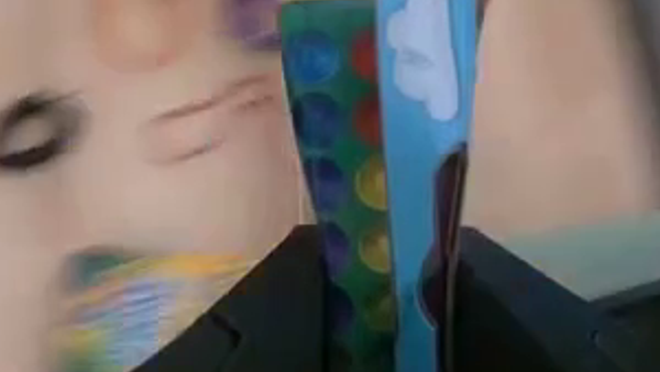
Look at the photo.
measured depth of the spot at pixel (388,219):
8.7 cm
the spot at pixel (432,291) depth value:
8.8 cm
viewer distance to the spot at pixel (500,60):
47.2 cm
nearer the camera, the spot at pixel (515,73) or the spot at pixel (78,333):
the spot at pixel (78,333)
sensor-to-spot at pixel (5,36) distance:
42.4 cm
the spot at pixel (623,84) camera range:
48.3 cm
the spot at pixel (388,219) to the spot at pixel (515,73) straight line:
41.0 cm
